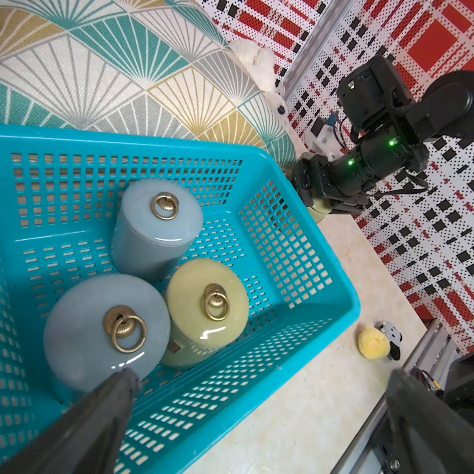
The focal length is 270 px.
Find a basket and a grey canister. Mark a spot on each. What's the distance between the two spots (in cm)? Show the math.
Basket: pixel (9, 204), depth ≈ 23.6 cm
Grey canister: pixel (159, 221), depth ≈ 25.1 cm
Offset in the image plane ≈ 12.9 cm
Depth offset = 25.1 - 23.6 = 1.5 cm
Total distance = √(offset in the image plane² + depth offset²) = √(12.9² + 1.5²) = 13.0 cm
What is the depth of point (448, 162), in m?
0.59
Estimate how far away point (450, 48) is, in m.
0.57
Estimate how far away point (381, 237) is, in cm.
71.8
